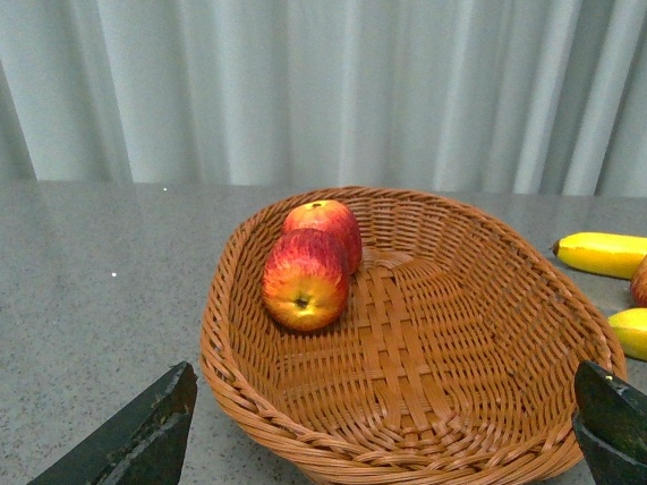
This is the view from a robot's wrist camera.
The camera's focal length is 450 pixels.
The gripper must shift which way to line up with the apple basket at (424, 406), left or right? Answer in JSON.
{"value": "right"}
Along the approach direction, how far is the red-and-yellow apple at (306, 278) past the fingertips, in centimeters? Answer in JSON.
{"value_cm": 19.3}
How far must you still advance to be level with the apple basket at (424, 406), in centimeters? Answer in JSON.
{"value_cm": 12.4}
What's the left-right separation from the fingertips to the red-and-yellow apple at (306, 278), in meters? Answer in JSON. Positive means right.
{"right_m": -0.030}
